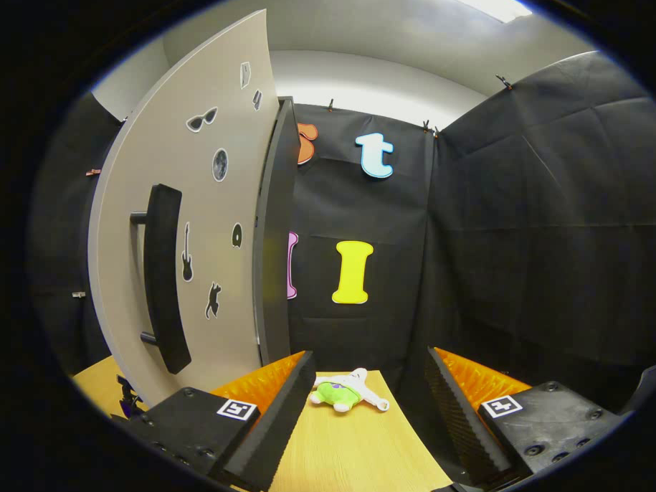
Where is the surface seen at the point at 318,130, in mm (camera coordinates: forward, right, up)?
(955, -65, 611)

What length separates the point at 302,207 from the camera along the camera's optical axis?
947 mm

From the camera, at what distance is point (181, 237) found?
18.7 centimetres

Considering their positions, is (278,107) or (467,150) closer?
(278,107)

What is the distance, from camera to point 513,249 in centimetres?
54.0

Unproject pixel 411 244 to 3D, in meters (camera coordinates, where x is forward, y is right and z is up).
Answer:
(1.030, 0.394, 0.010)

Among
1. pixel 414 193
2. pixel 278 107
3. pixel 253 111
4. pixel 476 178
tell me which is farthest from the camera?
pixel 414 193

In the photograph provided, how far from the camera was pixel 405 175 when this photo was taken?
1025 millimetres

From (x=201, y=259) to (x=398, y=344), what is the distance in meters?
1.087

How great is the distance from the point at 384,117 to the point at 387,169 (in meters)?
0.379

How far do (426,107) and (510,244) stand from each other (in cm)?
119.0

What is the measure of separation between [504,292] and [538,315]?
6.26 inches

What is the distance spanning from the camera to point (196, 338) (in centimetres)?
19.6

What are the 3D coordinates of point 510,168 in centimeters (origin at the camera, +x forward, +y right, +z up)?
(54.8, 59.4, 30.5)

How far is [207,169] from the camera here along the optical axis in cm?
22.0

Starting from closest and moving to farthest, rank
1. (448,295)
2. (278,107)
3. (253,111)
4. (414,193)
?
(253,111)
(278,107)
(448,295)
(414,193)

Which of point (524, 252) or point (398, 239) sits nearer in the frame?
point (524, 252)

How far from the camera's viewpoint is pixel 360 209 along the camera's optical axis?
38.97 inches

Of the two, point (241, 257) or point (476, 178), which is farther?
point (476, 178)

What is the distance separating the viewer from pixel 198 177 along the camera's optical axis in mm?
206

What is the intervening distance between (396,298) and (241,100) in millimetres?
1036

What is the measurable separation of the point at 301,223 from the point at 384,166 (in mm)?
494

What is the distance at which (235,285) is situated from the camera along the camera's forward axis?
329 mm
